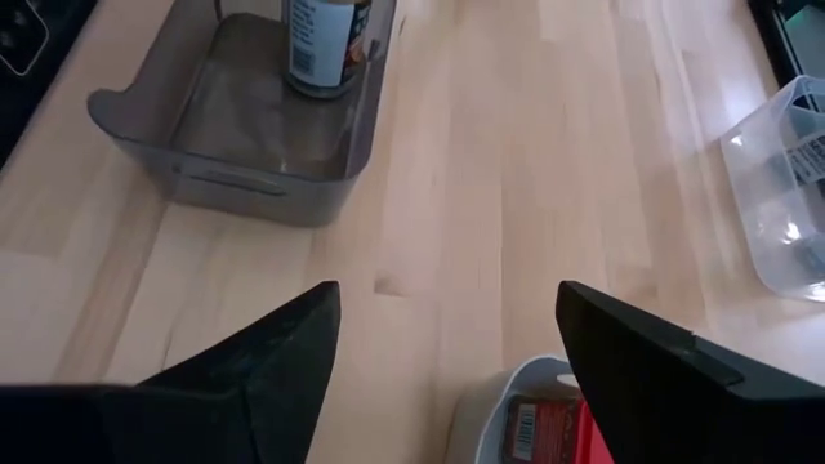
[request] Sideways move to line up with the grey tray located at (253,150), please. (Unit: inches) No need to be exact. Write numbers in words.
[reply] left: five inches
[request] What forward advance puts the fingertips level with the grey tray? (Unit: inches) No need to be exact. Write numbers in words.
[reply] eight inches
